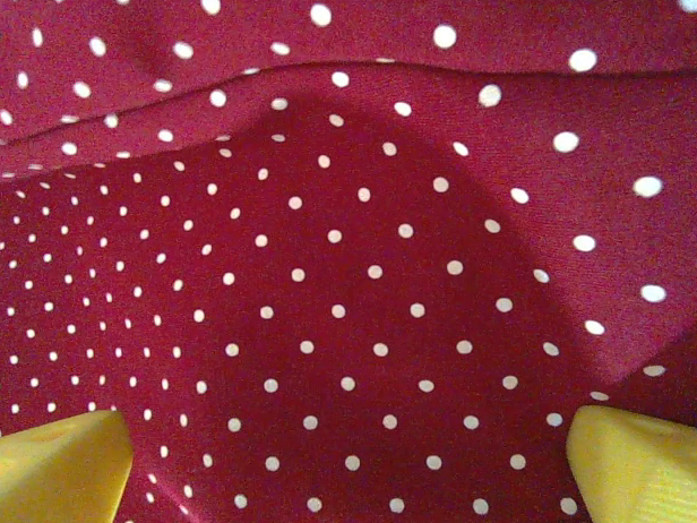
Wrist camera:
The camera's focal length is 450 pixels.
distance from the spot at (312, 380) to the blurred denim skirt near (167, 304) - Not found
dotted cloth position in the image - (359, 286)
